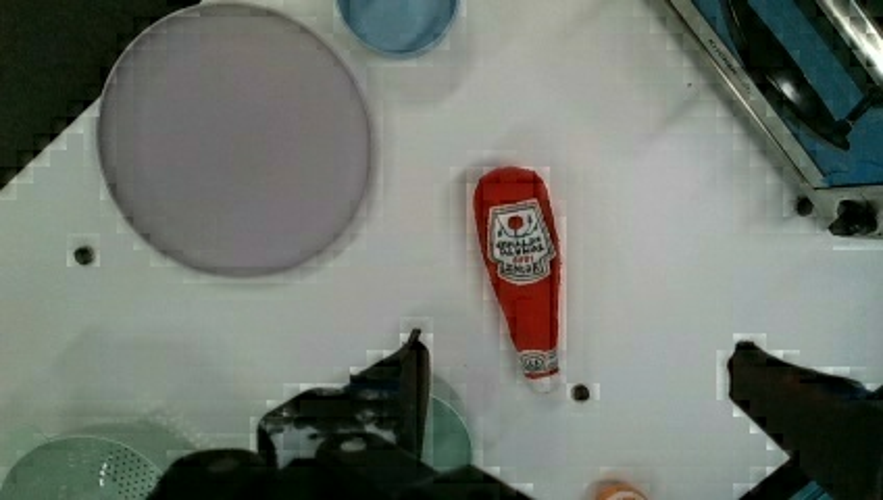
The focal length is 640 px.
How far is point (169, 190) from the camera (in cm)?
54.3
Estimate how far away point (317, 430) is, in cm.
11.4
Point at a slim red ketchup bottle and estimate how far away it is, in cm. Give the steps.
Pixel: (513, 209)
Opposite edges: (502, 167), (551, 387)
Span in the image = √((551 − 502)² + (387 − 167)²) = 225 px
True span ≈ 20.9 cm
Distance from the camera = focal length × true span / span in the image = 640 × 20.9 / 225 = 59.4 cm
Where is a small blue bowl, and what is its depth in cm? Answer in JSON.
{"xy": [400, 26], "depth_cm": 53.0}
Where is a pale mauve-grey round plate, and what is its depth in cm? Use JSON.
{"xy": [234, 126], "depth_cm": 53.7}
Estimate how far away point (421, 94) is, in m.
0.591
